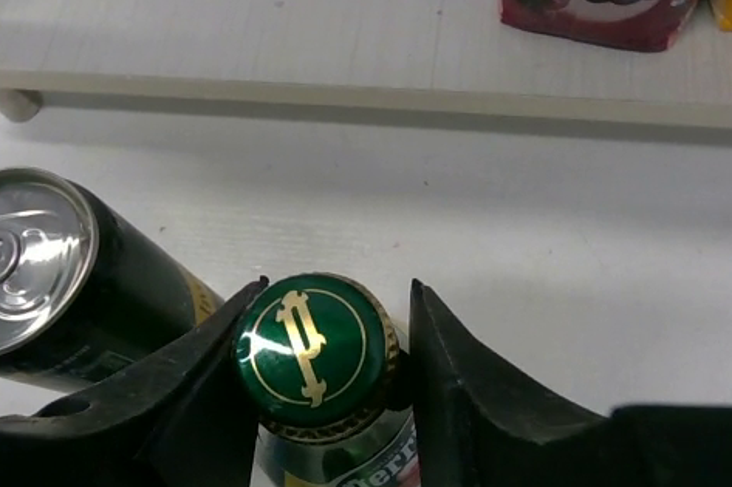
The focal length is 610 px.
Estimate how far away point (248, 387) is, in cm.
10.8
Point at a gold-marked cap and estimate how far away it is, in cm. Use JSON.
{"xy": [314, 345], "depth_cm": 10.7}
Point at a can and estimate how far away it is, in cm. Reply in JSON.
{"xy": [33, 286], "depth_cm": 15.3}
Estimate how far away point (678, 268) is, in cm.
27.6
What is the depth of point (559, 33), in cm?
24.8
